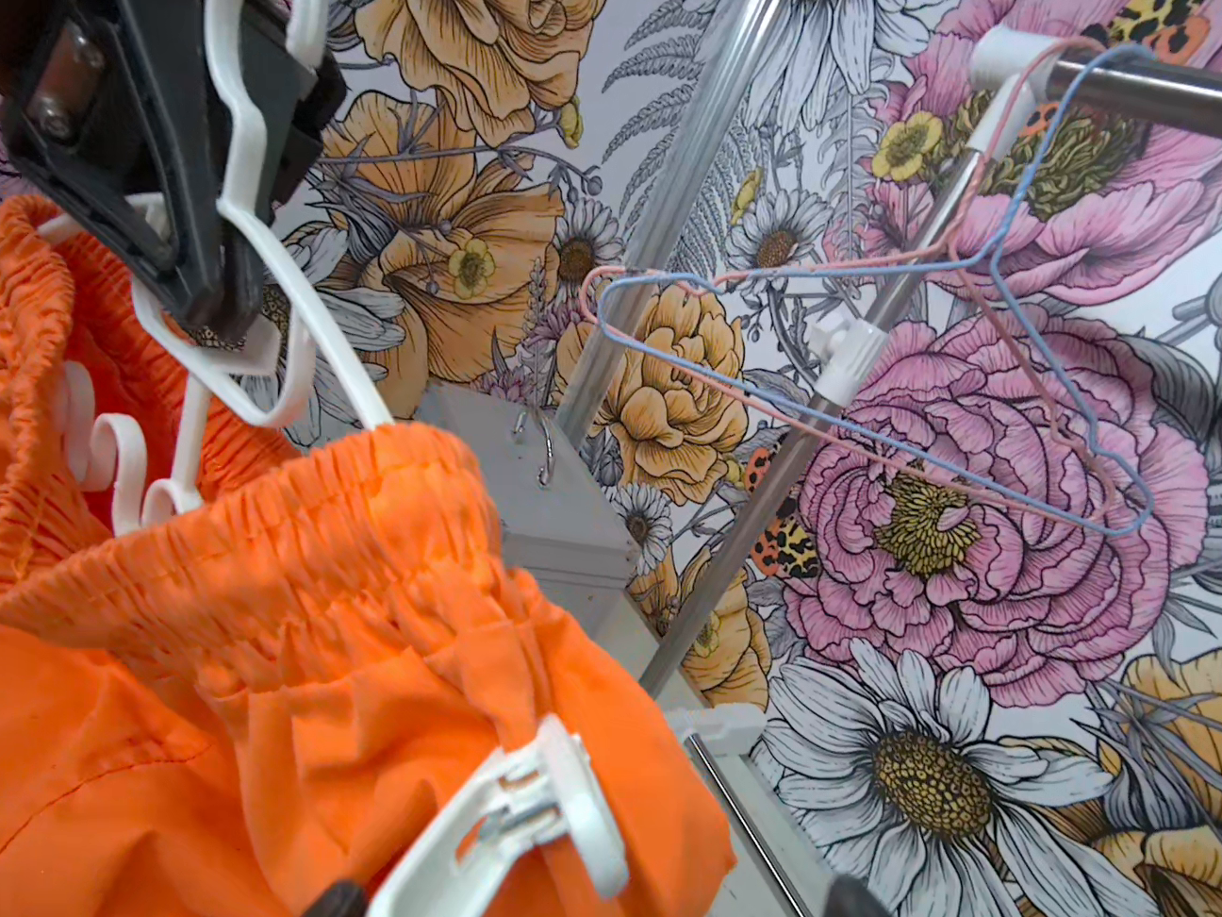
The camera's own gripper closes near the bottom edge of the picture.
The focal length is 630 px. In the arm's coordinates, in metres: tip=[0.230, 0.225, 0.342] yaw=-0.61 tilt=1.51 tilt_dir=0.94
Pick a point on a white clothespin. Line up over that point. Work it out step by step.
White clothespin: at (487, 835)
Where the gripper would land: (597, 906)
Gap right in the picture: about -0.017 m
Gap up in the picture: about 0.010 m
Picture right, in the arm's axes = (cos(yaw), sin(yaw)) = (cos(-0.61), sin(-0.61)) = (0.820, -0.573)
Picture up, in the arm's axes = (-sin(yaw), cos(yaw)) = (0.573, 0.820)
Move = gap right * picture right + gap up * picture up = -0.017 * (0.820, -0.573) + 0.010 * (0.573, 0.820) = (-0.008, 0.018) m
Goal = tip + move = (0.230, 0.225) + (-0.008, 0.018) = (0.222, 0.243) m
Length of the move = sqrt((-0.008)^2 + 0.018^2) = 0.01970 m
Lined up already (within 0.02 m)? 0.01970 < 0.02, so yes
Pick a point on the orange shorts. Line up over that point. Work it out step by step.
Orange shorts: at (144, 735)
Where the gripper would land: (597, 906)
Gap right in the picture: about -0.106 m
Gap up in the picture: about 0.088 m
Picture right, in the arm's axes = (cos(yaw), sin(yaw)) = (cos(-0.61), sin(-0.61)) = (0.820, -0.573)
Picture up, in the arm's axes = (-sin(yaw), cos(yaw)) = (0.573, 0.820)
Move = gap right * picture right + gap up * picture up = -0.106 * (0.820, -0.573) + 0.088 * (0.573, 0.820) = (-0.036, 0.133) m
Goal = tip + move = (0.230, 0.225) + (-0.036, 0.133) = (0.194, 0.358) m
Length of the move = sqrt((-0.036)^2 + 0.133^2) = 0.138 m
Lined up already (within 0.02 m)? 0.138 >= 0.02, so no
